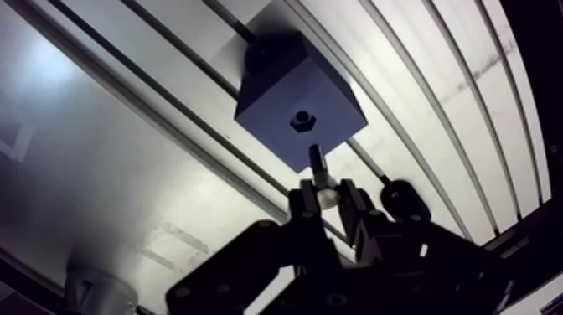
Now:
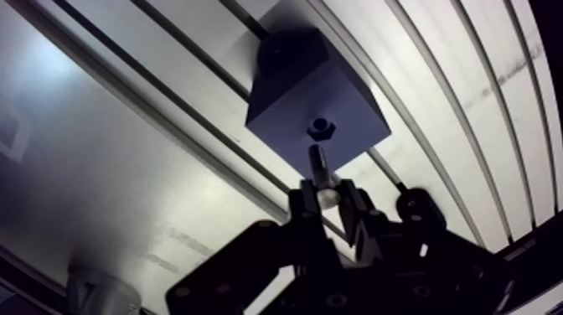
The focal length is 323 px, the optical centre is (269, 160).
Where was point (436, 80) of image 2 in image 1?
[413, 76]
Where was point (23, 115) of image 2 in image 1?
[25, 115]
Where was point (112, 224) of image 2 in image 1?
[110, 220]
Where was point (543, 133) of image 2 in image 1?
[521, 125]
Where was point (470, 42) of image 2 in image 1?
[443, 40]
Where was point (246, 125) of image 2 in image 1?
[235, 119]
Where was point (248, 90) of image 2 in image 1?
[237, 89]
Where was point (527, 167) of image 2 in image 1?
[507, 158]
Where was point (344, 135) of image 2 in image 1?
[325, 126]
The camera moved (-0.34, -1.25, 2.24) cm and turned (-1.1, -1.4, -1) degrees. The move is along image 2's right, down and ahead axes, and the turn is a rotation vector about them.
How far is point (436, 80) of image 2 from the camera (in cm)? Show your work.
In image 1: (413, 76)
Lens distortion: too large to triangulate
Depth by eye ≈ 26.6 cm
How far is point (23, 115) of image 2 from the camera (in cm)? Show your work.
In image 1: (25, 115)
Lens distortion: too large to triangulate
Depth by eye ≈ 28.3 cm
